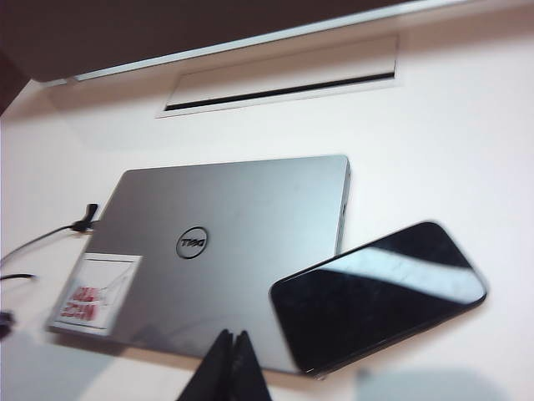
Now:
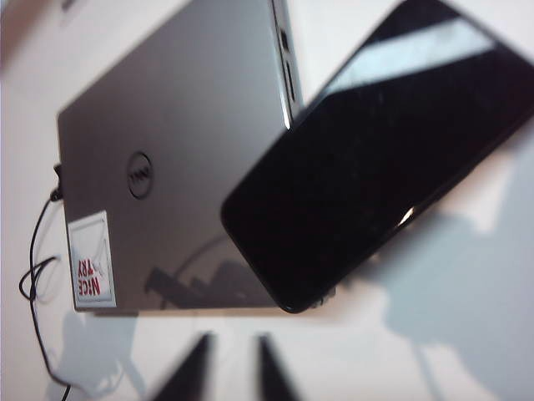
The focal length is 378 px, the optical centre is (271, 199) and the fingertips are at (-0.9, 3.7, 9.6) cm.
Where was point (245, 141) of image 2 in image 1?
[296, 255]
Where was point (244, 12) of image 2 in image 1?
[326, 183]
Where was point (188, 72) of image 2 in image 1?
[268, 197]
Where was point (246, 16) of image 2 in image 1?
[326, 185]
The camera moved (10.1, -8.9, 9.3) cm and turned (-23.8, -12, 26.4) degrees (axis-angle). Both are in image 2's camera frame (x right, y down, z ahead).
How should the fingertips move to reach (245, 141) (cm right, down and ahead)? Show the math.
Match in image 1: (296, 255)
Lens distortion: small
With the camera's turn undone = (296, 255) rotated by (23.8, 12, -26.4) degrees = (365, 61)
Disparity in x = 365 − 245 = 120 px
Pixels from centre = 365 − 271 = 94 px
Depth = (focal length × move right − pixels from centre × move ahead) ÷ disparity = (378 × 10.1 − 94 × 9.3) ÷ 120 = (3817.8 − 874.2) ÷ 120 = 2943.6 ÷ 120 = 24.5 cm
Right of the camera = (x − centre x) × depth ÷ focal length = (245 − 271) × 24.5 ÷ 378 = -1.7 cm
Down from the camera = (y − centre y) × depth ÷ focal length = (141 − 199) × 24.5 ÷ 378 = -3.8 cm
From the fingertips = (right, down, depth) − fingertips = (-1.7, -3.8, 24.5) − (-0.9, 3.7, 9.6) = (-0.8, -7.5, 14.9) cm
Would closing now pinch that exact spot? no
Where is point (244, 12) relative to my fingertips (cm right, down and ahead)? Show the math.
Match in image 1: (326, 183)
Lens distortion: small
With the camera's turn undone = (326, 183) rotated by (23.8, 12, -26.4) degrees = (366, -37)
Disparity in x = 366 − 244 = 122 px
Pixels from centre = 366 − 271 = 95 px
Depth = (focal length × move right − pixels from centre × move ahead) ÷ disparity = (378 × 10.1 − 95 × 9.3) ÷ 122 = (3817.8 − 883.5) ÷ 122 = 2934.3 ÷ 122 = 24.1 cm
Right of the camera = (x − centre x) × depth ÷ focal length = (244 − 271) × 24.1 ÷ 378 = -1.7 cm
Down from the camera = (y − centre y) × depth ÷ focal length = (12 − 199) × 24.1 ÷ 378 = -11.9 cm
From the fingertips = (right, down, depth) − fingertips = (-1.7, -11.9, 24.1) − (-0.9, 3.7, 9.6) = (-0.8, -15.6, 14.5) cm
Would closing now pinch that exact spot? no
